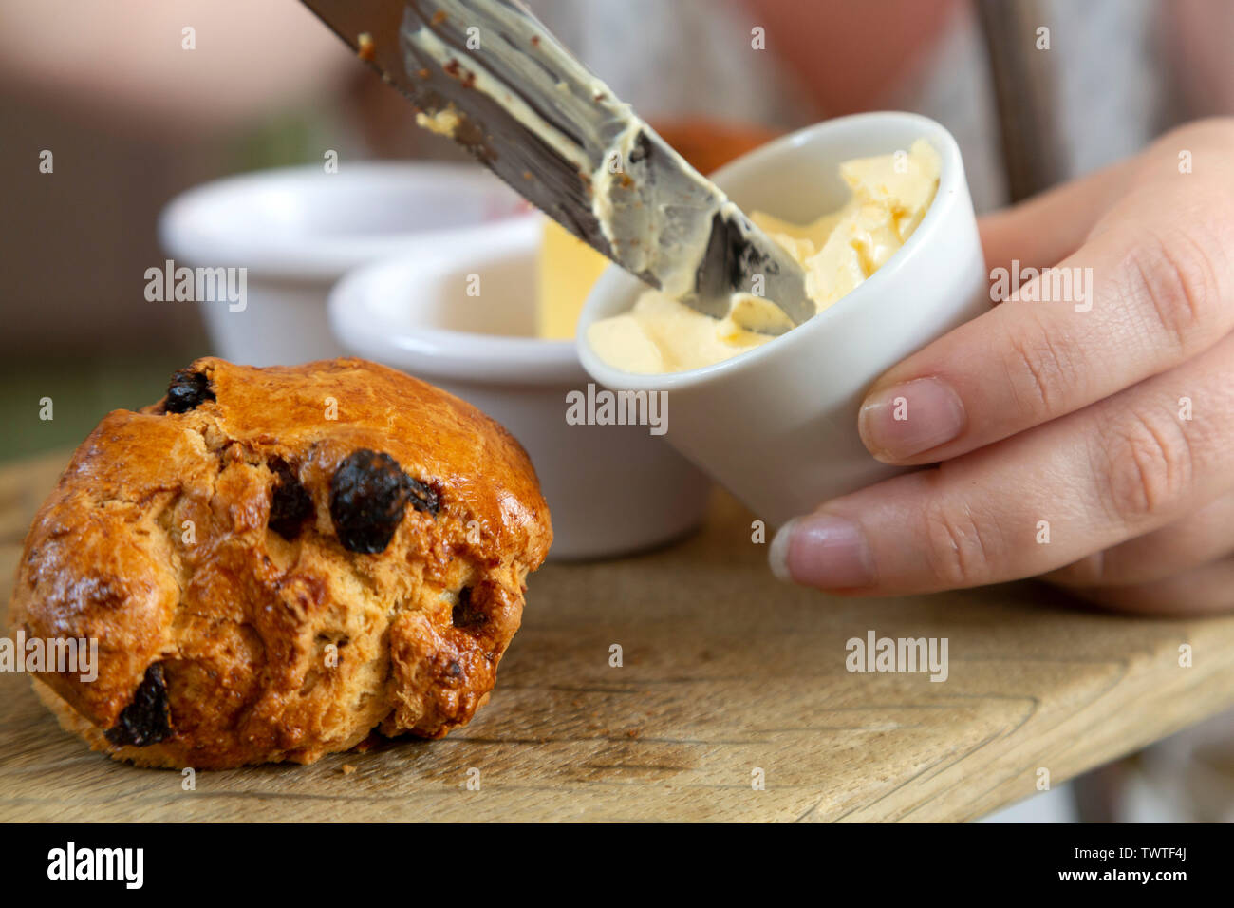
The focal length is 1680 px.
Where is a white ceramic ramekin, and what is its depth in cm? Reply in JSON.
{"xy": [830, 353], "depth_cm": 22.8}
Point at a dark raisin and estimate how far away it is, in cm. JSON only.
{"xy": [368, 501], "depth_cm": 21.0}
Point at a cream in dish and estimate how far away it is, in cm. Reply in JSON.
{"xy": [810, 246], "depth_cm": 25.4}
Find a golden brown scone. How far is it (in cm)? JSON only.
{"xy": [280, 566], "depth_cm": 21.3}
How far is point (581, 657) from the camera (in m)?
0.254
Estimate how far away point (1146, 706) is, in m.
0.250
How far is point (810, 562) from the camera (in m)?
0.248
